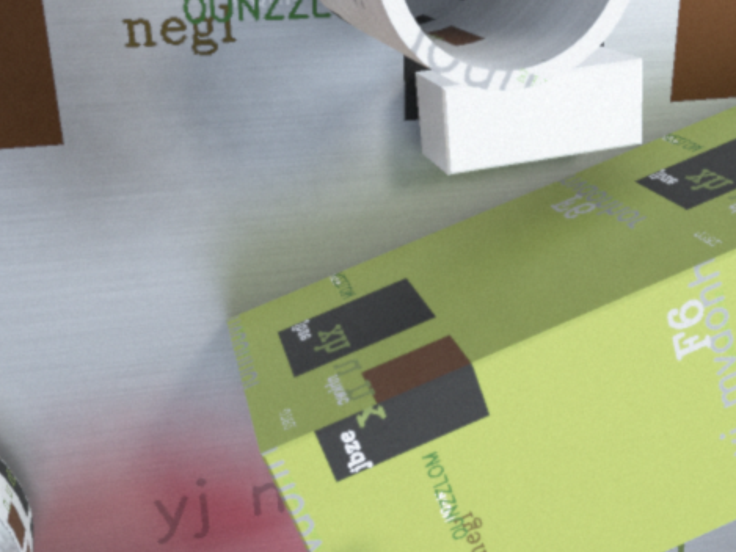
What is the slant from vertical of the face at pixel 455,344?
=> 0 degrees.
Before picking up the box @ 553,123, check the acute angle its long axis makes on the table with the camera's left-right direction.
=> 6 degrees.
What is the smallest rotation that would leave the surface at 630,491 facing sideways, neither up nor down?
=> 90 degrees.
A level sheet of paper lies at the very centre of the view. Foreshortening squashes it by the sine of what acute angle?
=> 67 degrees.
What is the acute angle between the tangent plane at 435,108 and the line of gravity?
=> 0 degrees.
